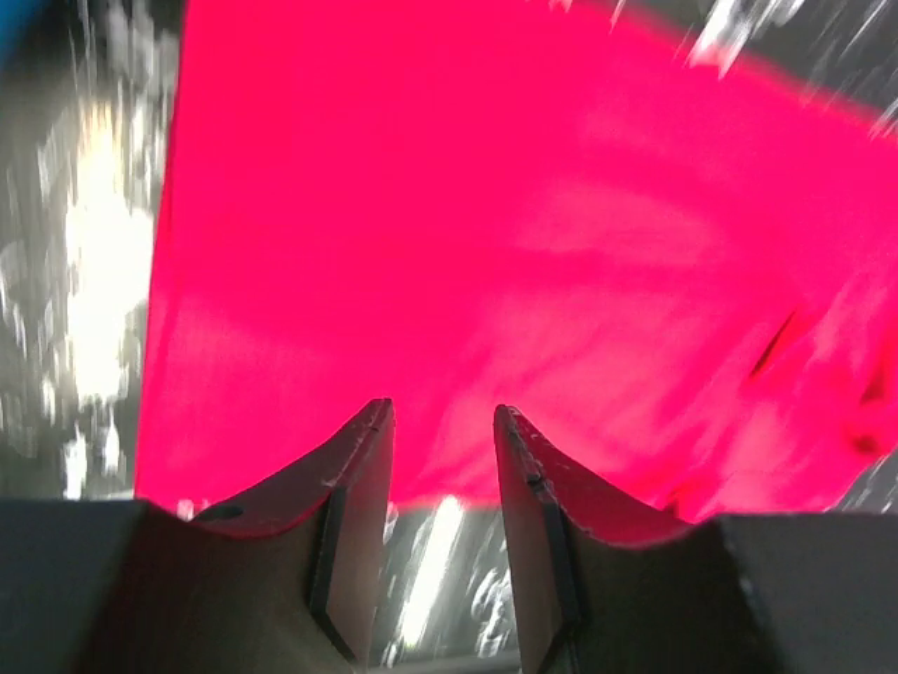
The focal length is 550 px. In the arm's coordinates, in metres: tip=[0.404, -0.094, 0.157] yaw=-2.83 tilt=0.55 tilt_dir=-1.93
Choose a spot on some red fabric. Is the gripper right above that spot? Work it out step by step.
Red fabric: at (453, 209)
Where the gripper would land: (346, 266)
Offset right in the image ≈ 0.055 m
Offset up in the image ≈ 0.023 m
Image right, in the arm's axes = (cos(yaw), sin(yaw)) = (cos(-2.83), sin(-2.83)) = (-0.952, -0.307)
Image up, in the arm's axes = (-sin(yaw), cos(yaw)) = (0.307, -0.952)
Move = offset right × image right + offset up × image up = 0.055 × (-0.952, -0.307) + 0.023 × (0.307, -0.952) = (-0.045, -0.039) m
Goal = tip + move = (0.404, -0.094) + (-0.045, -0.039) = (0.359, -0.133) m
Distance to move = √((-0.045)² + (-0.039)²) = 0.060 m
Lined up (within 0.02 m)? 0.060 ≥ 0.02, so no
